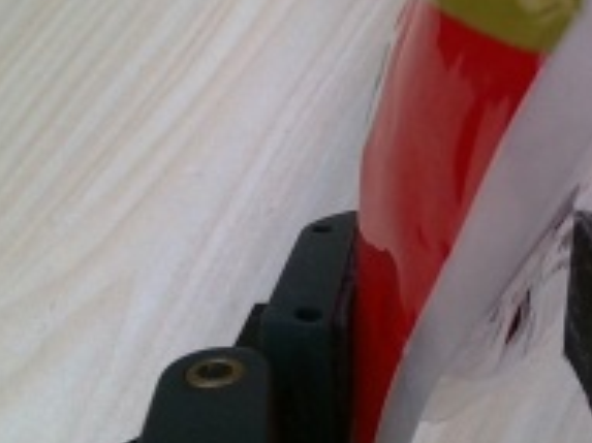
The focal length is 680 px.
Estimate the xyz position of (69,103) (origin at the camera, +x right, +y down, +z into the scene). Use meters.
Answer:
(-0.072, -0.038, 0.243)

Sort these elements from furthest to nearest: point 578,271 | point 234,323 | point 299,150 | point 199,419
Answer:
point 299,150 > point 234,323 > point 578,271 > point 199,419

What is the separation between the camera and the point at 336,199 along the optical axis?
0.693 ft

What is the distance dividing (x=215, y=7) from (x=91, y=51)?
44 mm

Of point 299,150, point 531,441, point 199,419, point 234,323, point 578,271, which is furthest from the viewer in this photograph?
point 299,150

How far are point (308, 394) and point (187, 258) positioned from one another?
13.4 centimetres

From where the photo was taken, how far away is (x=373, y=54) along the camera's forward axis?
0.766 ft

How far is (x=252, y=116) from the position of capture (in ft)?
0.754

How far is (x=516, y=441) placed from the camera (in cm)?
17.0

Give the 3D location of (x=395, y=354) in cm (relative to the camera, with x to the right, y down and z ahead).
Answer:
(1.3, 1.8, 8.9)

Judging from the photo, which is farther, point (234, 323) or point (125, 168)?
point (125, 168)

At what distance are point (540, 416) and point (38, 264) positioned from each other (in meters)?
0.154

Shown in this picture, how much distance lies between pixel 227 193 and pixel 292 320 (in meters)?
0.140

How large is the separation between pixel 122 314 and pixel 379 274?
13.2 cm

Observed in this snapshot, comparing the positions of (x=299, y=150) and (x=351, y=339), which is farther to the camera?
(x=299, y=150)

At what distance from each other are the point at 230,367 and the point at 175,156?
157mm

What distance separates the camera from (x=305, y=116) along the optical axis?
0.744ft

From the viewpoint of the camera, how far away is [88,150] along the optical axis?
23.4 cm

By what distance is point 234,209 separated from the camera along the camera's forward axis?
21.6 centimetres

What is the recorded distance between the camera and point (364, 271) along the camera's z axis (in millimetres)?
94

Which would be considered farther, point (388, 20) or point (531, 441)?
point (388, 20)

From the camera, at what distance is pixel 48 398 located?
0.654 ft

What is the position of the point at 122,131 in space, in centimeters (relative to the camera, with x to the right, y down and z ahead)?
(-5.4, -2.9, 23.5)
